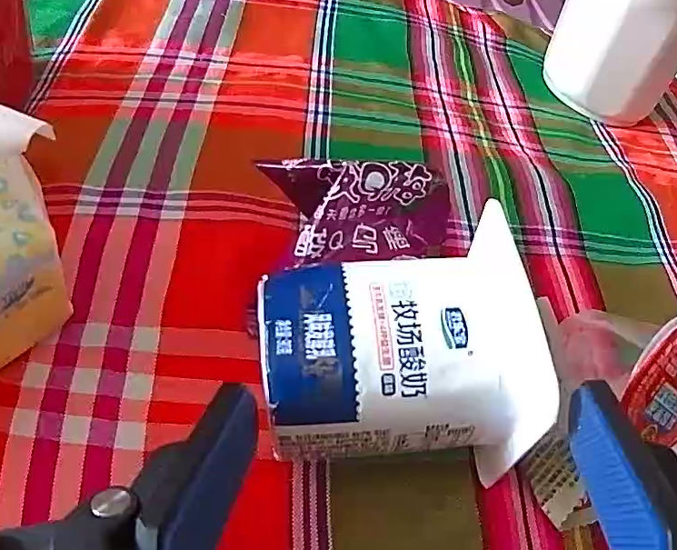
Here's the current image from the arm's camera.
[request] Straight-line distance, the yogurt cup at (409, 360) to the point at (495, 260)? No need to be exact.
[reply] 3 cm
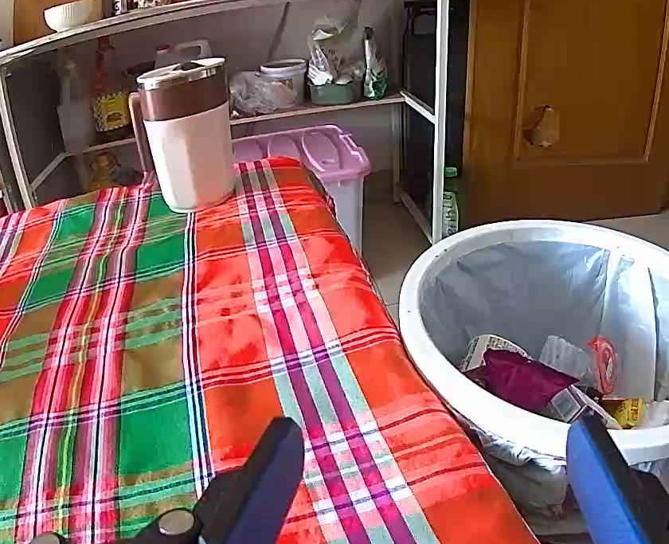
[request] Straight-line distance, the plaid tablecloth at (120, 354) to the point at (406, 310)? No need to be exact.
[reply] 18 cm
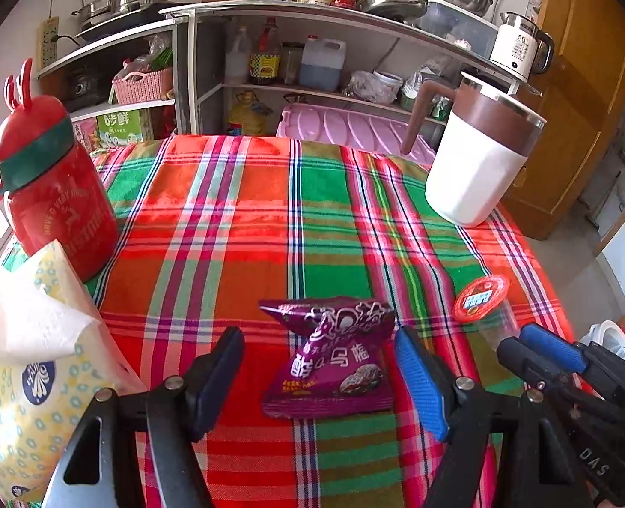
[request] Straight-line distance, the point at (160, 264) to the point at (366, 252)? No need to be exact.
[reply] 14 cm
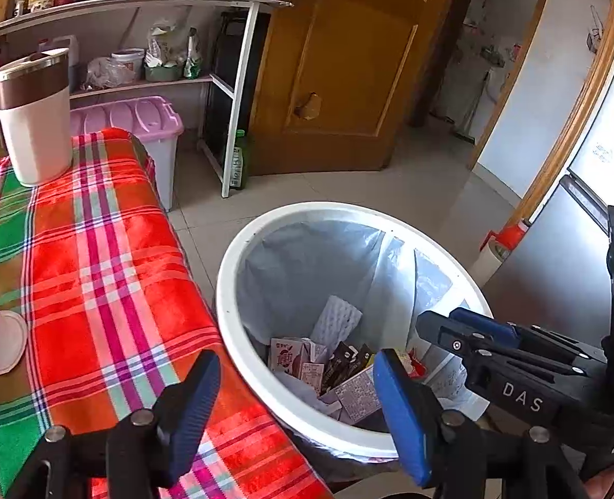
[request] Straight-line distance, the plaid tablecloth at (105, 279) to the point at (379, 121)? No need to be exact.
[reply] 144 cm
